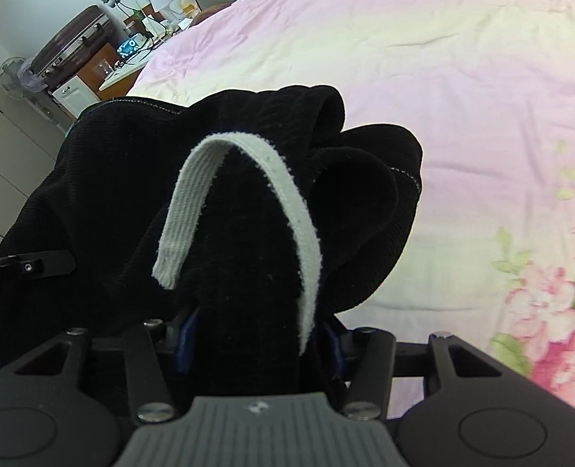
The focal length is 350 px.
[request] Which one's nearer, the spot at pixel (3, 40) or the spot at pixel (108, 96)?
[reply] The spot at pixel (108, 96)
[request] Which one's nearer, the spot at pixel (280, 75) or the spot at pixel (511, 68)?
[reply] The spot at pixel (511, 68)
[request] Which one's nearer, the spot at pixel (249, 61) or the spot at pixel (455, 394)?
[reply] The spot at pixel (455, 394)
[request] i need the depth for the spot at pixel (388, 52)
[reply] About 57.4cm
